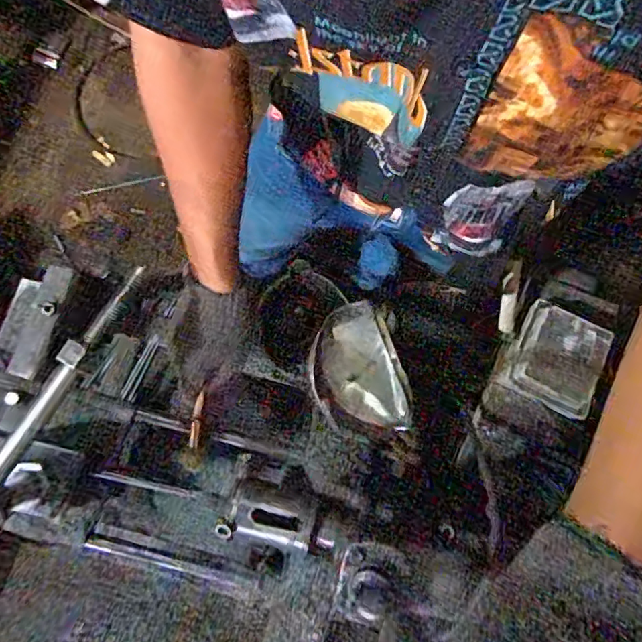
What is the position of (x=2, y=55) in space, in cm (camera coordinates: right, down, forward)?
(-85.2, -71.9, 136.6)

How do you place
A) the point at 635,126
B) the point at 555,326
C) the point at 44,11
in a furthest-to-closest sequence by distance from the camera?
the point at 44,11, the point at 555,326, the point at 635,126

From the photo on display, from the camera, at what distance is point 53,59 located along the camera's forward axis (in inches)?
55.79

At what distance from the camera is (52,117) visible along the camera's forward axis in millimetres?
1431

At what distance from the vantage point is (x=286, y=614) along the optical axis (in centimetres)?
61.5

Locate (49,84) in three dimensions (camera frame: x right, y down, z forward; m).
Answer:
(-0.757, -0.672, 1.431)

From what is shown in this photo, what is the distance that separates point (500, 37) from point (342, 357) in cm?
43.5

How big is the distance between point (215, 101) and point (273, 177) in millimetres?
207

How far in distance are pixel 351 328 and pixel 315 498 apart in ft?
0.623

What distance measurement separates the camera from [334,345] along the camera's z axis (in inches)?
24.44

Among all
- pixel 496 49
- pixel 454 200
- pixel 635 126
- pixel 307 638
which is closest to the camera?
pixel 496 49

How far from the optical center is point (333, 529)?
1.923ft

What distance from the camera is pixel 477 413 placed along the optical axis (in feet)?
2.331

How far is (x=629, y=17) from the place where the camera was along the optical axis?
0.189 metres

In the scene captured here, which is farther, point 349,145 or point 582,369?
point 582,369

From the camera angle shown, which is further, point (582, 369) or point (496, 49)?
point (582, 369)

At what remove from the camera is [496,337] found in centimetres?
67.4

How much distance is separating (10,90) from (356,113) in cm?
144.1

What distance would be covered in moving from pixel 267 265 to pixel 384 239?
15.0cm

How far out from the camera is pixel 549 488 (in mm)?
644

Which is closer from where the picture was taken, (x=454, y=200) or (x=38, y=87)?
(x=454, y=200)

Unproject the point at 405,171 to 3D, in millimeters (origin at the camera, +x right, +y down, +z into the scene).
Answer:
(72, -126, 418)

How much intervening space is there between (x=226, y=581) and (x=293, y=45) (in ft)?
1.888
